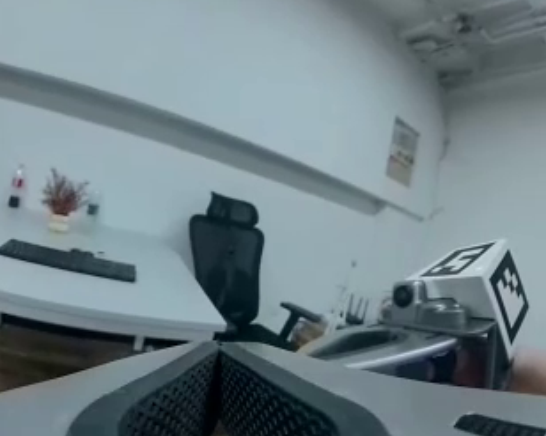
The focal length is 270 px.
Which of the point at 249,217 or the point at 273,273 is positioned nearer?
the point at 249,217

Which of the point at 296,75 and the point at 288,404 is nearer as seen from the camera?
the point at 288,404

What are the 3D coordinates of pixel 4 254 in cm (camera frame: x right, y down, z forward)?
(-75.6, 11.2, 52.2)

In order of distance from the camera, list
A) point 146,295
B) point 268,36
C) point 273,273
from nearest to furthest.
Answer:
1. point 146,295
2. point 268,36
3. point 273,273

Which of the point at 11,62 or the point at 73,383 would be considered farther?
the point at 11,62

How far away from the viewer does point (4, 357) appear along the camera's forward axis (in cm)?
84.5

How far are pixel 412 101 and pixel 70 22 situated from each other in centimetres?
278.6

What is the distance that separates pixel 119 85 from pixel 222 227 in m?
0.950

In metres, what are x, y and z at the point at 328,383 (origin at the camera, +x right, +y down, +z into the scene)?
(0.019, 0.051, 0.077)

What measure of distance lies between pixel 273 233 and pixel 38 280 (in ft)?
5.131

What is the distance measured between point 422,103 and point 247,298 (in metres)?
2.533

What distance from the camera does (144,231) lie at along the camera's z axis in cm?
145.7

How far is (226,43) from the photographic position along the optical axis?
1.414 metres

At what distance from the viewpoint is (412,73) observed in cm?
238.5

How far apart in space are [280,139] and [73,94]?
4.186 feet

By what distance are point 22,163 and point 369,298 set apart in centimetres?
292.6

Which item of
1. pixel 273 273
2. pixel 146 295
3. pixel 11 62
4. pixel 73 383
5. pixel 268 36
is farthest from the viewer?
pixel 273 273

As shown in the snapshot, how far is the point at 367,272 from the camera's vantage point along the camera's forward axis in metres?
2.544

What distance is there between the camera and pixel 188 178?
1.560 meters

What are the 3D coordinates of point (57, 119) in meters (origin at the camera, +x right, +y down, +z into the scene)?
(-1.149, -0.552, 1.102)

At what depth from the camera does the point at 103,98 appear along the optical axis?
1.218m

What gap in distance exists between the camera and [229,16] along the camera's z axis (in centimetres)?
139.9

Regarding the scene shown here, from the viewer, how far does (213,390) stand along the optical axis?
0.301ft
